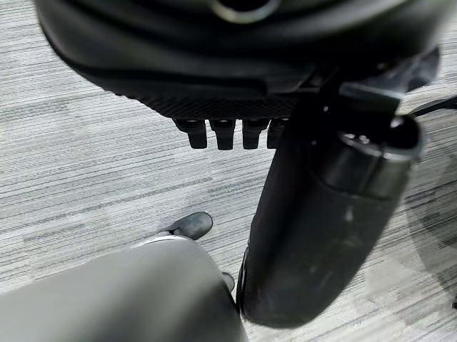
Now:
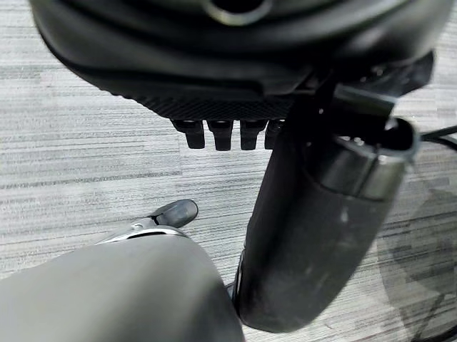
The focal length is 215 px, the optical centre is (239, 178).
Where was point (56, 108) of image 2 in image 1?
[88, 136]
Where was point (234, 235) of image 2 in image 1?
hidden
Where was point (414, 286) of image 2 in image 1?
[448, 251]
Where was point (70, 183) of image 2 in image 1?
[113, 204]
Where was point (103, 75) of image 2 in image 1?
on the gripper
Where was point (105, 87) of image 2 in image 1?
on the gripper
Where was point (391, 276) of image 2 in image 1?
[425, 244]
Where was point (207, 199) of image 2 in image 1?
[240, 199]
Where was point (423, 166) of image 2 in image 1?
[439, 133]
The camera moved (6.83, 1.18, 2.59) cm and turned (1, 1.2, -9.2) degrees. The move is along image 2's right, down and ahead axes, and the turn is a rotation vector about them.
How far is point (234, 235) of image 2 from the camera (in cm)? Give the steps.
Same point in image 1: hidden, so can't triangulate
Depth by eye ≈ 61.3 cm
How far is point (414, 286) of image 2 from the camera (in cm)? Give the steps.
Same point in image 1: (448, 251)
Lens distortion: small
With the camera's turn undone = (448, 251) rotated by (-1, -1.2, 9.2) degrees = (427, 286)
Disparity in x = 427 − 414 = 13 px
Pixels from centre = 427 − 239 = 188 px
Depth = (focal length × move right − pixels from centre × move ahead) / disparity = (215 × 6.83 − 188 × 2.59) / 13 = (1468.45 − 486.92) / 13 = 981.53 / 13 = 75.5 cm
